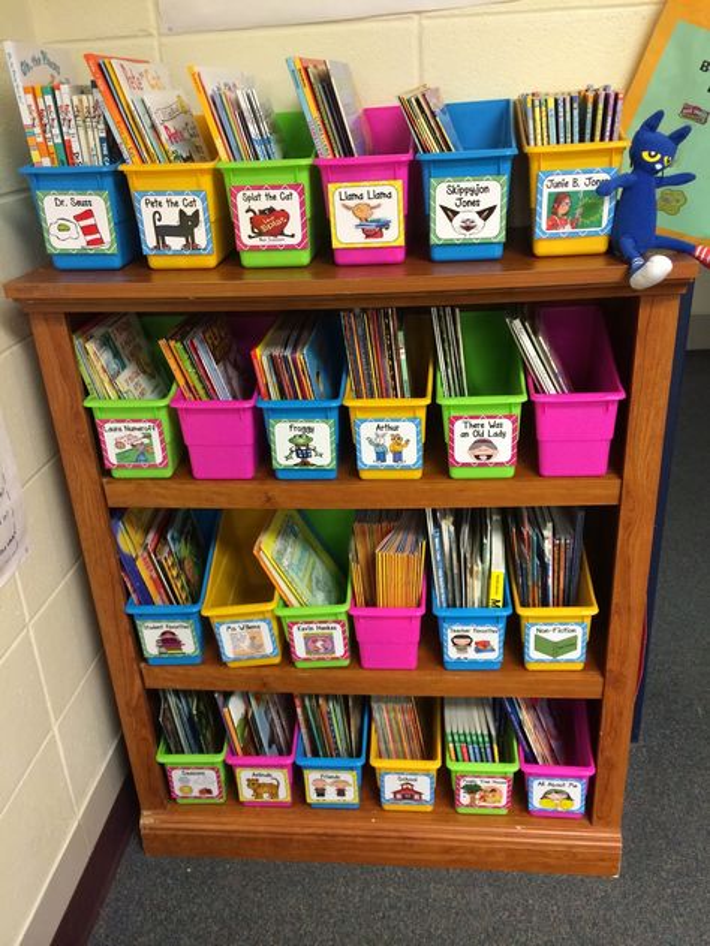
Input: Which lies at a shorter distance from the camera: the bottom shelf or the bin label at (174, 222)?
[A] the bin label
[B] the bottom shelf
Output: A
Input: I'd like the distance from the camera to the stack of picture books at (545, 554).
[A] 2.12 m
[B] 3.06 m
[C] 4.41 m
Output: A
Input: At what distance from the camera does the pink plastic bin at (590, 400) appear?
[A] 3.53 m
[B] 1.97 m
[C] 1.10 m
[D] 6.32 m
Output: B
